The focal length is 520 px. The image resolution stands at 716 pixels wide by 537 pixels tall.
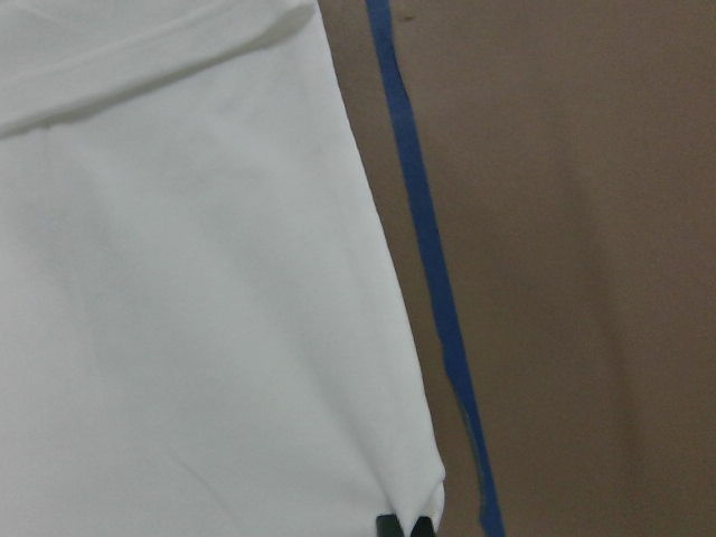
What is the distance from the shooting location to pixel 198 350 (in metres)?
0.224

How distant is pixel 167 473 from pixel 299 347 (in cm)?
8.1

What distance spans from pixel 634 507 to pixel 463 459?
0.074m

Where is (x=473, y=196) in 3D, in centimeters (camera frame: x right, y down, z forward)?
(4.9, -3.0, 22.2)

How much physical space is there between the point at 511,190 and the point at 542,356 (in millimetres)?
71

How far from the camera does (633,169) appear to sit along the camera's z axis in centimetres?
21.9

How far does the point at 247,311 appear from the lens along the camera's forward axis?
0.222 metres

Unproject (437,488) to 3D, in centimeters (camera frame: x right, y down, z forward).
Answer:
(2.7, 7.6, 17.7)

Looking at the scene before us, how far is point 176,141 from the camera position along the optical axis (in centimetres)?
22.7

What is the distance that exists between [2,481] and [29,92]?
17.3cm

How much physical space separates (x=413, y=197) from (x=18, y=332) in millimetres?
182

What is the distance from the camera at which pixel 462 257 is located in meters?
0.221

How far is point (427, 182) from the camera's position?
22.3cm

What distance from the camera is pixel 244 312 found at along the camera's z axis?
22.3 centimetres

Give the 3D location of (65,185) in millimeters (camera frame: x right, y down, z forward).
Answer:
(-130, -36, 229)

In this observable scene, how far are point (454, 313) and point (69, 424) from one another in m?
0.174

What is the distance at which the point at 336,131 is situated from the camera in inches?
8.80

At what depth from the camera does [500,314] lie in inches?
8.65
